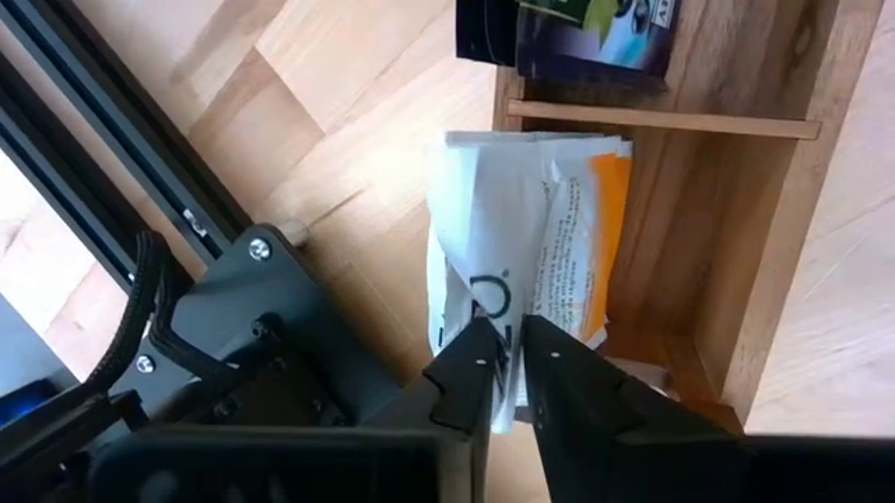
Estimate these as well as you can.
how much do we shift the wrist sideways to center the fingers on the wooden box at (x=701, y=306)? 8 centimeters to the right
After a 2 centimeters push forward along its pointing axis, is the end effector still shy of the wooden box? yes
